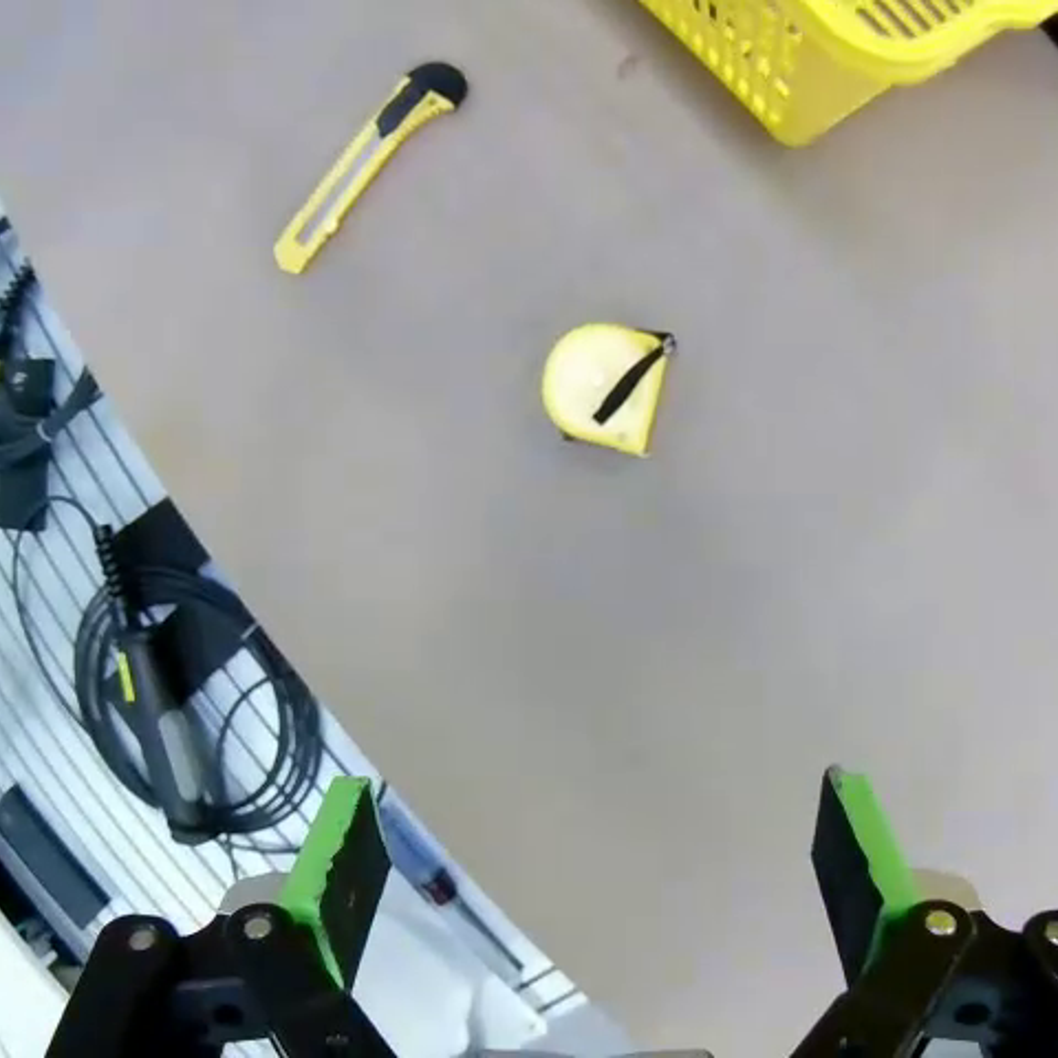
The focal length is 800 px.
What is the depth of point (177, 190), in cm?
40.6
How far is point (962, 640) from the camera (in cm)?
41.2
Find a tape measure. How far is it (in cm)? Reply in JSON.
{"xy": [605, 386], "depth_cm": 38.2}
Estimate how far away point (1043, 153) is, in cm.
37.3
